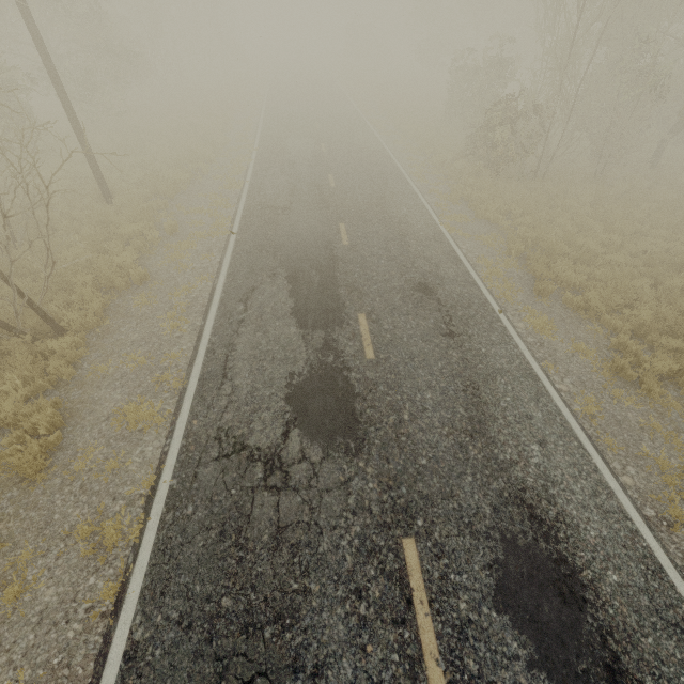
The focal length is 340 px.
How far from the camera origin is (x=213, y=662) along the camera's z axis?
389 centimetres

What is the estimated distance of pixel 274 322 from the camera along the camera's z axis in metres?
8.12

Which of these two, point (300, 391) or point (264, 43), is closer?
point (300, 391)

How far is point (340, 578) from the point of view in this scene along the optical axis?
4465mm

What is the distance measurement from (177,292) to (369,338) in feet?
17.2

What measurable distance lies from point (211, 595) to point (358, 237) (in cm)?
983

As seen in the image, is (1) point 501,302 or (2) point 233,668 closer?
(2) point 233,668

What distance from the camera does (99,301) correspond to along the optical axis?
876cm

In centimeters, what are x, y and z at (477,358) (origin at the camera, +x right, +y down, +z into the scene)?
(297, 36, 752)

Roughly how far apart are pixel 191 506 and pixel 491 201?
1408cm

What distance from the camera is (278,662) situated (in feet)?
12.8

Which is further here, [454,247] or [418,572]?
[454,247]

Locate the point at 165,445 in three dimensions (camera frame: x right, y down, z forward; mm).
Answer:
(-3073, 1792, 5941)

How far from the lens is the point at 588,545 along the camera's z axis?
16.1 ft

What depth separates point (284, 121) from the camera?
74.5 ft

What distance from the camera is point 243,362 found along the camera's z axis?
283 inches

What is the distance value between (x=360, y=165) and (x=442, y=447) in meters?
15.0

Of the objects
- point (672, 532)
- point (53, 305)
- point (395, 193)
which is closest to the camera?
point (672, 532)

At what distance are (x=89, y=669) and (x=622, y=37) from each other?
926 inches

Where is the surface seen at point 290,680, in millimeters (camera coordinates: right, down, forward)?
(-573, 3742, 3783)

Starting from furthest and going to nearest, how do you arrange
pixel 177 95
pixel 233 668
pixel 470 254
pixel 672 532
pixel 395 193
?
pixel 177 95 → pixel 395 193 → pixel 470 254 → pixel 672 532 → pixel 233 668

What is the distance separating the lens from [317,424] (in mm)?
6117

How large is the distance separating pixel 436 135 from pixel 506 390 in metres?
20.7
